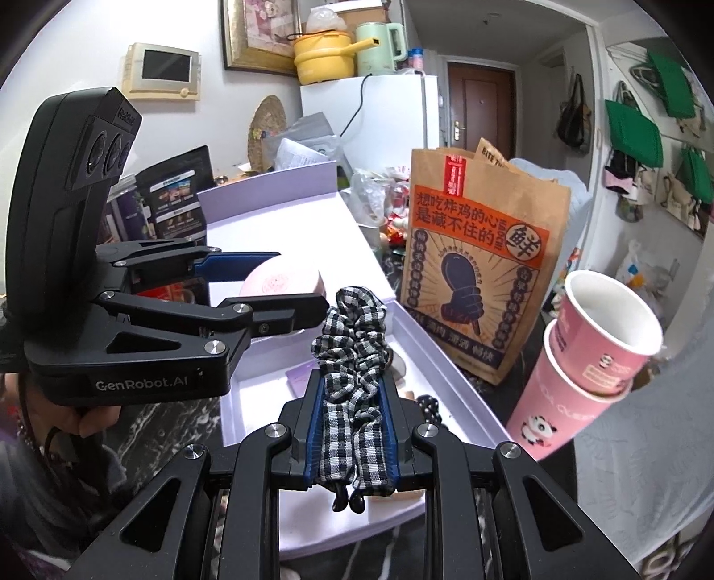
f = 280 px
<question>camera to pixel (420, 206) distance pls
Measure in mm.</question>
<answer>That's 254 millimeters.</answer>
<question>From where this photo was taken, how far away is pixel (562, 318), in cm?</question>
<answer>14.1 centimeters.</answer>
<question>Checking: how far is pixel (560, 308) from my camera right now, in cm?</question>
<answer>I'd estimate 14.9 centimeters.</answer>
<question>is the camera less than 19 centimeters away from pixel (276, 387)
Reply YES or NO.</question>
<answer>NO</answer>
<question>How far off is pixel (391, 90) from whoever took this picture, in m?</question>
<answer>I'd say 0.727 meters.</answer>
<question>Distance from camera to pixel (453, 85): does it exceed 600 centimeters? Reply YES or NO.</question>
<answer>NO</answer>
